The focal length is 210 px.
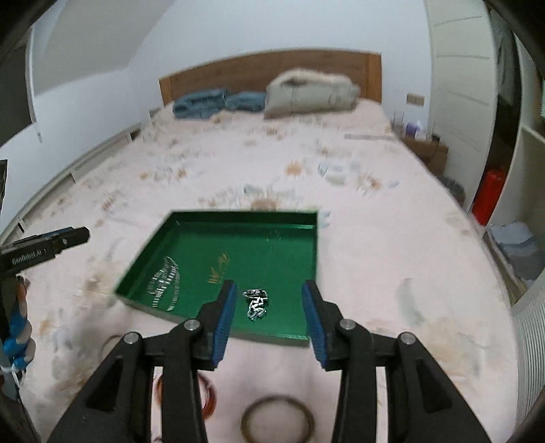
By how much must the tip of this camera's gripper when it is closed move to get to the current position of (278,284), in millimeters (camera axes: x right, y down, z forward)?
(10, 41, 160)

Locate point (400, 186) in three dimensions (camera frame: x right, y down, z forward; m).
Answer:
(0.334, -0.109, 0.457)

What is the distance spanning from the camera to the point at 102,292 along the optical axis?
285 millimetres

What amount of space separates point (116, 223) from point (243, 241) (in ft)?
1.255

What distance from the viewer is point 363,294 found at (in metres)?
0.252

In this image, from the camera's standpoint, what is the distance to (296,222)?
1.219 feet

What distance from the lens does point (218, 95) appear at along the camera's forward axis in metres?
1.163

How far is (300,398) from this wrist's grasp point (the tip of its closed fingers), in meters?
0.149

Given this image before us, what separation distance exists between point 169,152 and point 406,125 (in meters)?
1.568

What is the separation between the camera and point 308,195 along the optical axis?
451mm

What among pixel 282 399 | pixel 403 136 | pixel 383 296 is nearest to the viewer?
pixel 282 399

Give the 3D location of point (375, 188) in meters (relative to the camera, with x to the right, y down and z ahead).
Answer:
(0.256, -0.100, 0.458)

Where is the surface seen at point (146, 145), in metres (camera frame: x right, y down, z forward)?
(-0.801, -0.546, 1.111)

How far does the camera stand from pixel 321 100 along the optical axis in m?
0.938

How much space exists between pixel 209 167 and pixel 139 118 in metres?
1.907

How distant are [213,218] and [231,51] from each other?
1.586 m

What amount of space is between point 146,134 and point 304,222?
1484mm

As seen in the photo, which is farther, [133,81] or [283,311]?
[133,81]

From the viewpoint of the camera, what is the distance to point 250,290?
26.7 centimetres

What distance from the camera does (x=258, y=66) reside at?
1.220 metres

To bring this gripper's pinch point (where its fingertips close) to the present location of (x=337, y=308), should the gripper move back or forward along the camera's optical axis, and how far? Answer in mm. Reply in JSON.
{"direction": "back", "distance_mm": 39}

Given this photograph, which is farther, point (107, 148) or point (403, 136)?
point (107, 148)

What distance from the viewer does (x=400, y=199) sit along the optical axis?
1.358ft

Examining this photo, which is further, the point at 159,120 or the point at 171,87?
the point at 171,87

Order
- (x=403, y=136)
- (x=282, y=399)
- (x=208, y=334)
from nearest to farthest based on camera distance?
(x=208, y=334)
(x=282, y=399)
(x=403, y=136)

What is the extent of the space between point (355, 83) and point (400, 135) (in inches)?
19.47

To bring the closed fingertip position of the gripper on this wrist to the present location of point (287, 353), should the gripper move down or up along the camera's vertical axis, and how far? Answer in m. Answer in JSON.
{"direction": "down", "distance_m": 0.106}
